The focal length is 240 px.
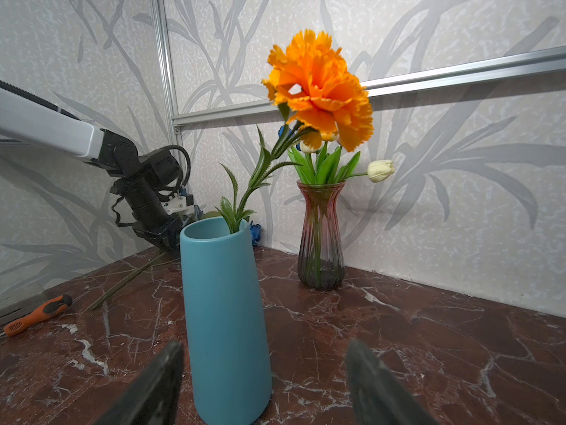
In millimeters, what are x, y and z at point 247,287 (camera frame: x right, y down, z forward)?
(-38, 72, 245)

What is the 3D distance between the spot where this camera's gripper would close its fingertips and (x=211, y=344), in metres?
0.175

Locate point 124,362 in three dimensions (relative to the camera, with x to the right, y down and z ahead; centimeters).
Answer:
(-24.8, 21.9, 34.8)

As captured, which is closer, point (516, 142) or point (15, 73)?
point (516, 142)

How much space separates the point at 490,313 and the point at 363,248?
0.256 meters

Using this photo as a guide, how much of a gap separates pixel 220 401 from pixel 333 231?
1.127 feet

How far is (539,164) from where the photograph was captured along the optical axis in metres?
0.454

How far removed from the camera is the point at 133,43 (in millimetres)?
737

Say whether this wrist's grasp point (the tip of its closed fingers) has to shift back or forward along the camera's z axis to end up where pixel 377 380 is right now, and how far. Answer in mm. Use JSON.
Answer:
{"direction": "back", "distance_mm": 21}

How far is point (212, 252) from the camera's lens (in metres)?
0.219

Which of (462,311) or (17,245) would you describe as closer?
(462,311)

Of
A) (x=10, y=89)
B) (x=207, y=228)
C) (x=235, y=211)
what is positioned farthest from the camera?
(x=10, y=89)

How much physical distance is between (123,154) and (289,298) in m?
0.416

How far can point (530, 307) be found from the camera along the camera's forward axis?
50.0cm

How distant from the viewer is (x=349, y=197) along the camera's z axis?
2.067 feet

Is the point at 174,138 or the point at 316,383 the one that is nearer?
the point at 316,383

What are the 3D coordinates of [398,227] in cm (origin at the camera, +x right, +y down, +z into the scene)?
(26.8, 3.4, 58.7)

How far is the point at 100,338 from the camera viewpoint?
393 mm

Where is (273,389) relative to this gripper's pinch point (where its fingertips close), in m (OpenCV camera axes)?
(-0.004, 0.169, 0.223)

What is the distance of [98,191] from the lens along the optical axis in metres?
0.686

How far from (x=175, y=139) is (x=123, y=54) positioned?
10.96 inches

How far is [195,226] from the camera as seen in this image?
263 mm

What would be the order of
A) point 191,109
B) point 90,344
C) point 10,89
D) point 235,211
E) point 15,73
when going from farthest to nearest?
1. point 191,109
2. point 15,73
3. point 90,344
4. point 10,89
5. point 235,211

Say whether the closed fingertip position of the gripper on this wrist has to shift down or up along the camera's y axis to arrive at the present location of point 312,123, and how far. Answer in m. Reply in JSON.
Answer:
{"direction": "up", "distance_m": 0.098}

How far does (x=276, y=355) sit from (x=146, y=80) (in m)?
0.886

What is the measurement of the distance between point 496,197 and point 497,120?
13.1 cm

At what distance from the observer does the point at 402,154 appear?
55.2 centimetres
